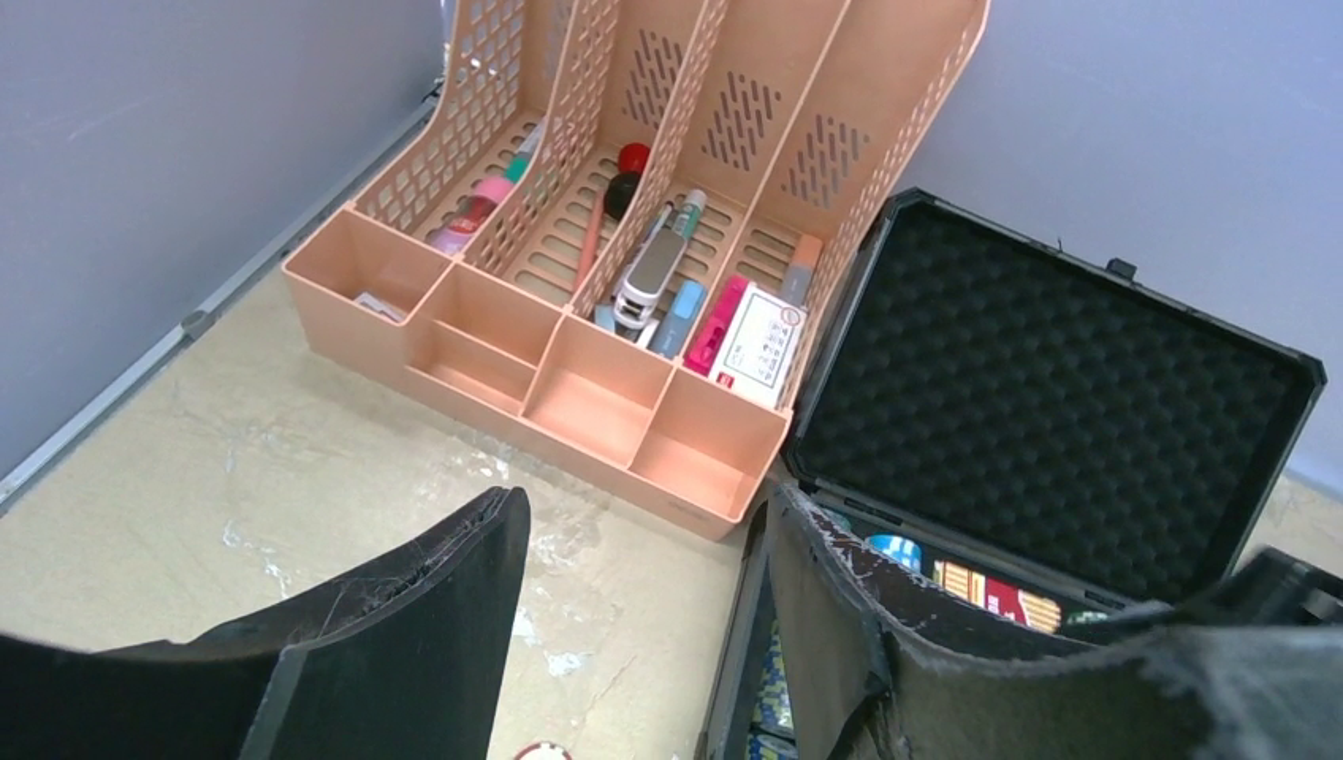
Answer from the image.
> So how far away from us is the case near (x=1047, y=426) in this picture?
487 mm.
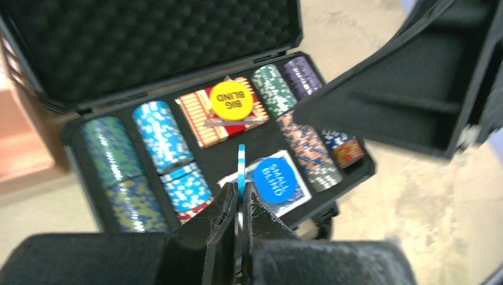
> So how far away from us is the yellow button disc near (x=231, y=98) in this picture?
292 mm.
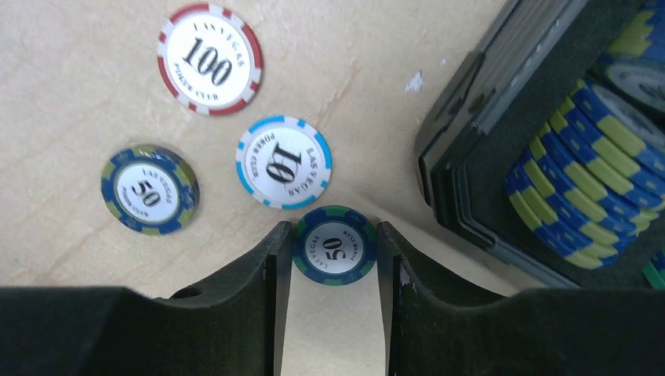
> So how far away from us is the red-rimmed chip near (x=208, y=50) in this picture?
127 mm.
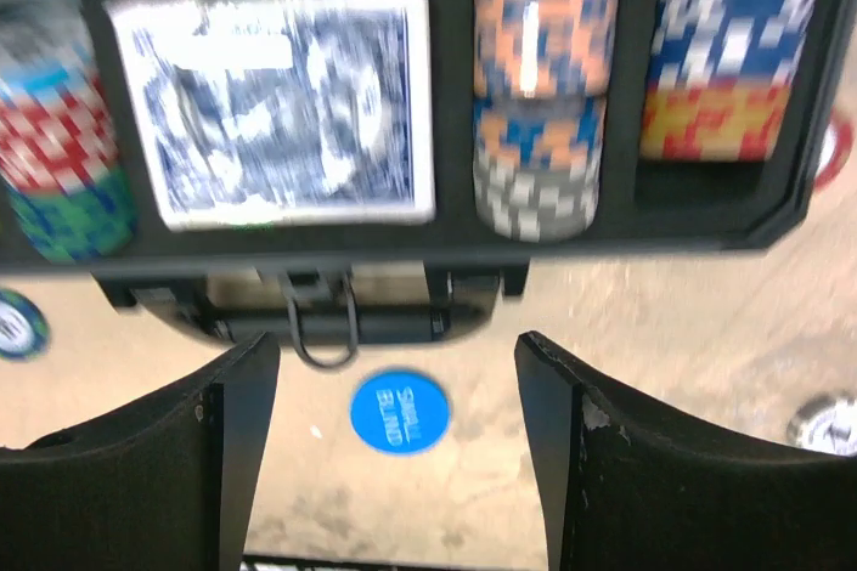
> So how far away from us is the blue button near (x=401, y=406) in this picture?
269 mm.
